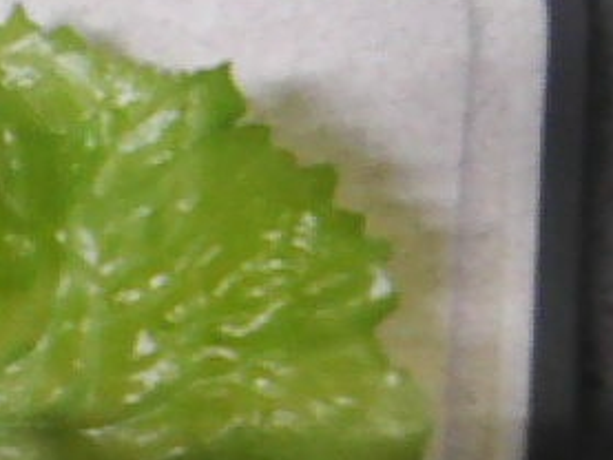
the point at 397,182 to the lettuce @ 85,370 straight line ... 5.2cm
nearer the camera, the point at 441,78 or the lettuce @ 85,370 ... the lettuce @ 85,370
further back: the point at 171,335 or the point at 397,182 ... the point at 397,182
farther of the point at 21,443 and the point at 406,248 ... the point at 406,248
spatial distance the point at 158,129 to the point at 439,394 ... 5.2cm
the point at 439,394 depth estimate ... 14.9cm
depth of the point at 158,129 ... 14.8cm
